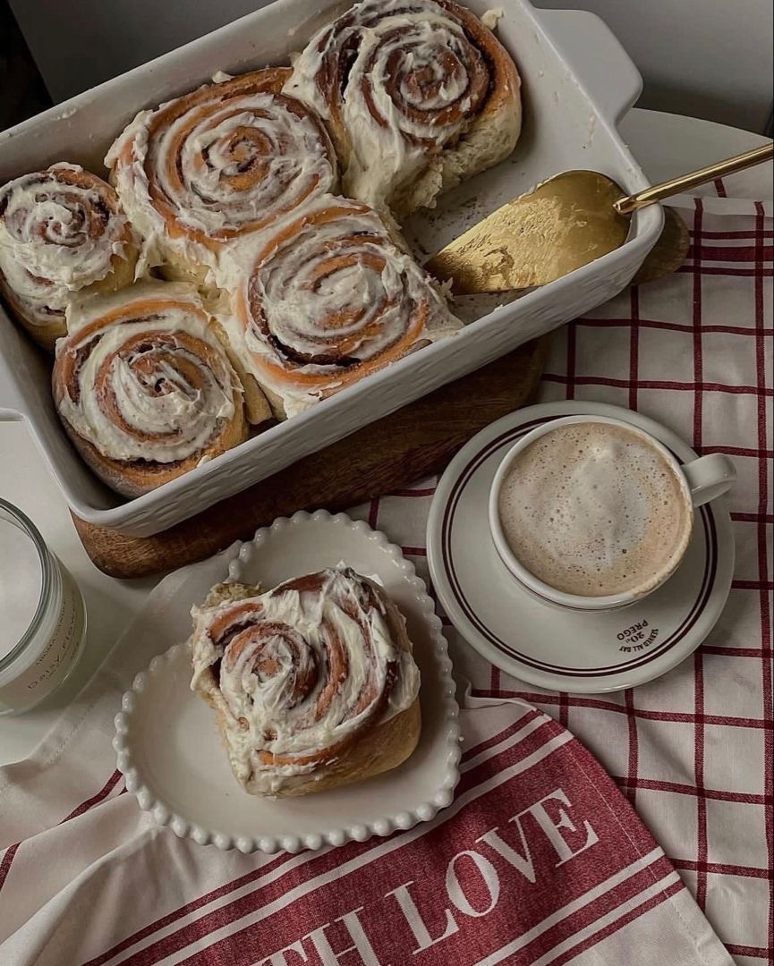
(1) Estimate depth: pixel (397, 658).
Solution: 80.0 cm.
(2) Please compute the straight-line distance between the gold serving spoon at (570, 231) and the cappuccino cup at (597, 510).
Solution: 14.7 cm.
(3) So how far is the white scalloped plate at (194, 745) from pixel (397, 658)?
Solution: 11.5 cm.
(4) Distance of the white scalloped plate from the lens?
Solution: 83.4 cm.
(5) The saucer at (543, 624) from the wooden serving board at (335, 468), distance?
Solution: 13.4 cm.
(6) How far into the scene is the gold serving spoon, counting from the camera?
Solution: 86.7 cm.
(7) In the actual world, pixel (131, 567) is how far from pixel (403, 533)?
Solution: 14.2 cm.
